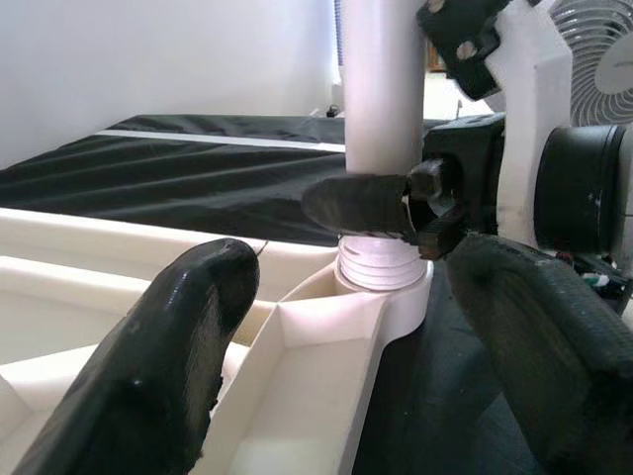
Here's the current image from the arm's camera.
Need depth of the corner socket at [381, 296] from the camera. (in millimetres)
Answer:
Maybe 224 mm.
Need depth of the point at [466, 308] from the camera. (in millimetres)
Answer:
Maybe 95 mm.
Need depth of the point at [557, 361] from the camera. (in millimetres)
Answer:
Maybe 62 mm.
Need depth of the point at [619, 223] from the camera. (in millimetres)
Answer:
Maybe 125 mm.
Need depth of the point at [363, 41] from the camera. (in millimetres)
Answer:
Maybe 175 mm.
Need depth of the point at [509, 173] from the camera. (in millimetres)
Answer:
Maybe 137 mm.
